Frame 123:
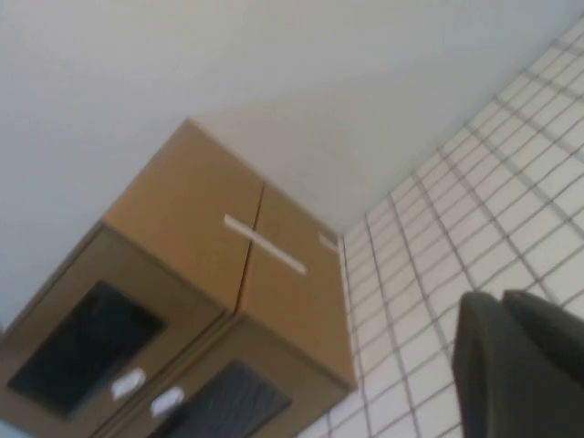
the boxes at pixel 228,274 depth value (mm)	480
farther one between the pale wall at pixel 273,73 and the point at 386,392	pale wall at pixel 273,73
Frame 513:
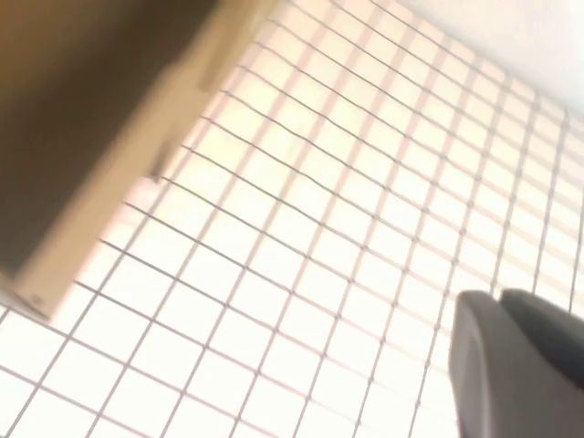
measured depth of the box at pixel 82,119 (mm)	485
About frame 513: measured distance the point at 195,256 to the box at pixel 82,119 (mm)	155
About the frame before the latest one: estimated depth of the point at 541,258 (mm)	414
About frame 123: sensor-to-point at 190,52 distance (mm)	620
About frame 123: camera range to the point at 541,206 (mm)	454
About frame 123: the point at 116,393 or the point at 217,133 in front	point at 116,393
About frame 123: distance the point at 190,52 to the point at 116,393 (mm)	368
